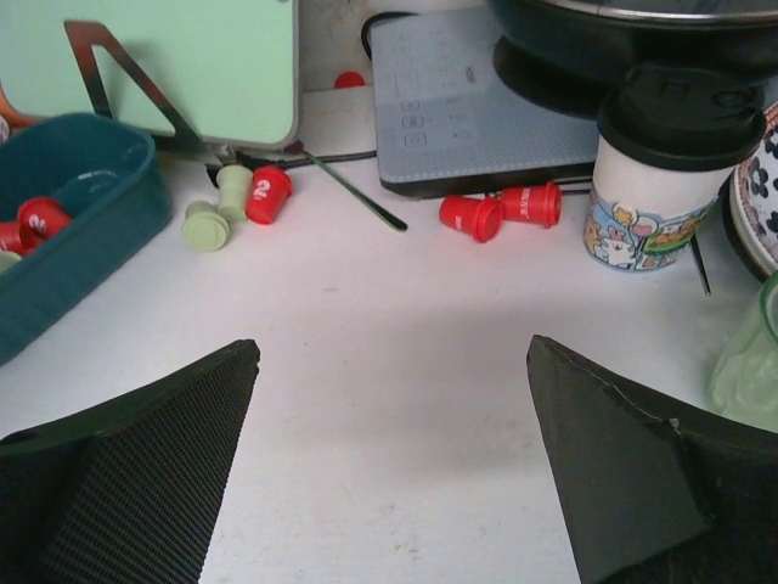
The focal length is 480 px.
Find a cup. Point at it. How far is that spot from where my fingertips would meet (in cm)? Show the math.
Where the fingertips would meet: at (374, 353), depth ≈ 14.9 cm
Cup: at (678, 127), depth ≈ 25.1 cm
Forward = object depth - fingertip depth = 25.1 - 14.9 = 10.2 cm
Right of the fingertips ≈ 15.8 cm
Down from the fingertips ≈ -10.7 cm
Distance = √(forward² + right² + down²) = √(10.2² + 15.8² + (-10.7)²) = 21.6 cm
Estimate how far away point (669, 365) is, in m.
0.302
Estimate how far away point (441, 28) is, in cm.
50.3
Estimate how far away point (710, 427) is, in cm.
7.7
